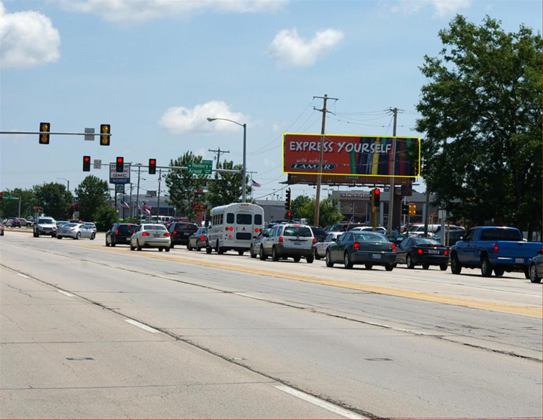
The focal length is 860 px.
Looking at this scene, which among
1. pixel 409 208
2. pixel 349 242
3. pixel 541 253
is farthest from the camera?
pixel 409 208

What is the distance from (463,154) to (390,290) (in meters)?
27.8

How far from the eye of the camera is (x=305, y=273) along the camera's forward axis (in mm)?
30125

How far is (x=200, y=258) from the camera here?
4091 centimetres

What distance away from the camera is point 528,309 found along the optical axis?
58.0 ft

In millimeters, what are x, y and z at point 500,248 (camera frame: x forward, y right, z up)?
(31938, 8521, -1442)

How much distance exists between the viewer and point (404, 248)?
134 feet

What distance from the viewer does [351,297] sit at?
19.7 m

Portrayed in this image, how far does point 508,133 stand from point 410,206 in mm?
14370

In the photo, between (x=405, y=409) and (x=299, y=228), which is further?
(x=299, y=228)

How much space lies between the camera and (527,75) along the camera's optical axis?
1812 inches

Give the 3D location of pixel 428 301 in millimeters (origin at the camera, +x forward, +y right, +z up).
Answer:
(19094, 3500, -2031)

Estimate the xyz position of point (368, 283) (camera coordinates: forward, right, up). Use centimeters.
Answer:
(2483, 280, -213)

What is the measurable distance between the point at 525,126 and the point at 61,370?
41694 mm

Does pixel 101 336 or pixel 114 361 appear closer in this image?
pixel 114 361

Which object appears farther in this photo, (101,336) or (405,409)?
(101,336)

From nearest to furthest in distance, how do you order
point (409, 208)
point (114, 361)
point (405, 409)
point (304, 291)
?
point (405, 409)
point (114, 361)
point (304, 291)
point (409, 208)

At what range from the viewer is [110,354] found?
10.9 meters

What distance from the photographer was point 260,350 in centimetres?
1131

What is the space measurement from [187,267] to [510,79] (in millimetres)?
24717

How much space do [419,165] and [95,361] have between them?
48.1m

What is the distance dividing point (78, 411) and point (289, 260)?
3737 cm

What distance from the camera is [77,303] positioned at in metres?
17.2
